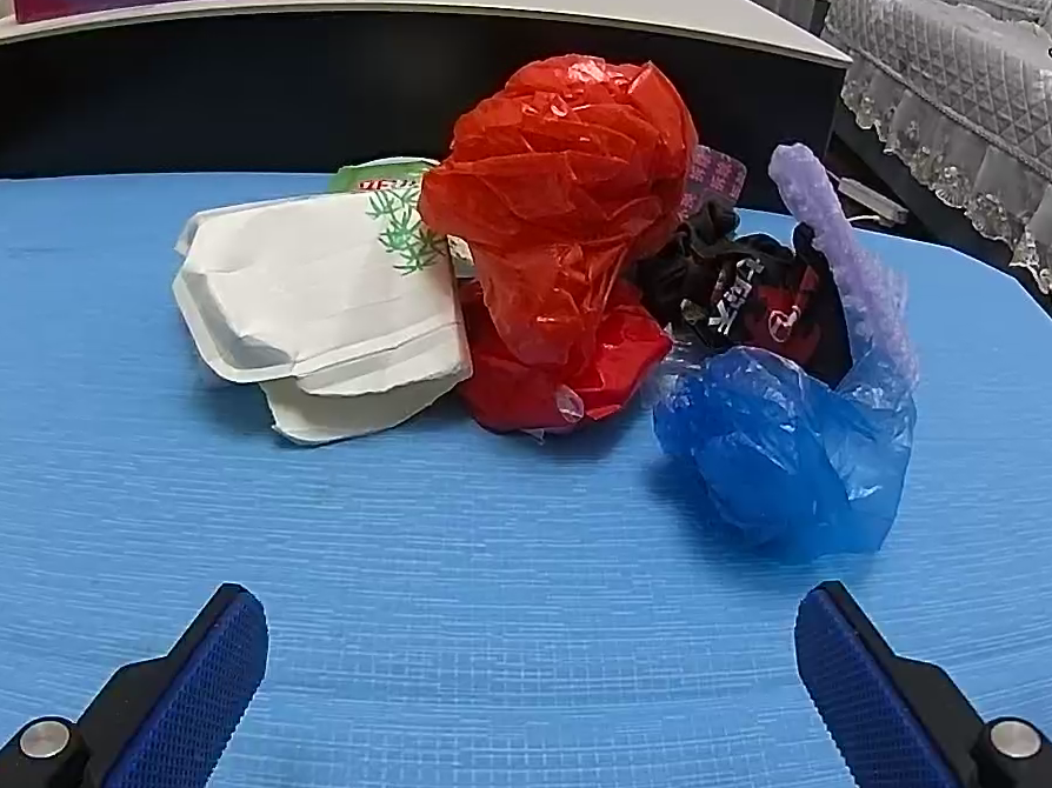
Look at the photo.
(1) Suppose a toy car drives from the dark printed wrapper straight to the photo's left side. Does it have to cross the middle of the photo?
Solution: Yes
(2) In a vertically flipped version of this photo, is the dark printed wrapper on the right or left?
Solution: Right
